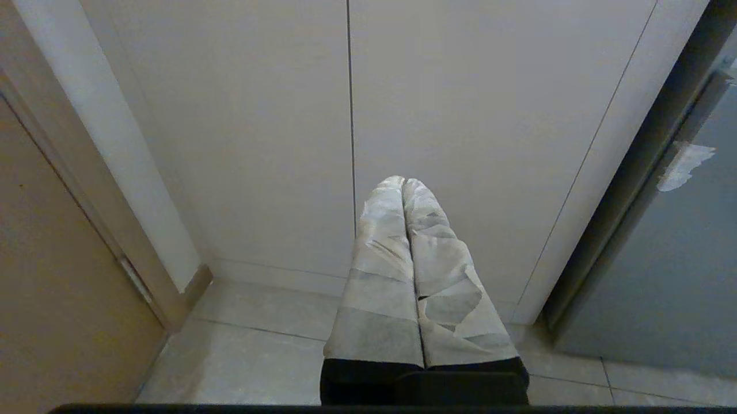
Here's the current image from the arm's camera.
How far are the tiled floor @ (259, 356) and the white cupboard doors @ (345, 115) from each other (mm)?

Roughly 801 mm.

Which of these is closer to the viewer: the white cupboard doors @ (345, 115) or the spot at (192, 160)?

Pretty sure it's the white cupboard doors @ (345, 115).

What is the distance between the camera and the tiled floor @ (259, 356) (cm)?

Roughly 118.5 cm from the viewpoint.

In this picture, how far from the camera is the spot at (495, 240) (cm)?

Somewhere near 106.4 cm.

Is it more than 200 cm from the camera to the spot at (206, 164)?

No

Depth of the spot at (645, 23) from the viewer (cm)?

The depth is 66.0 cm.

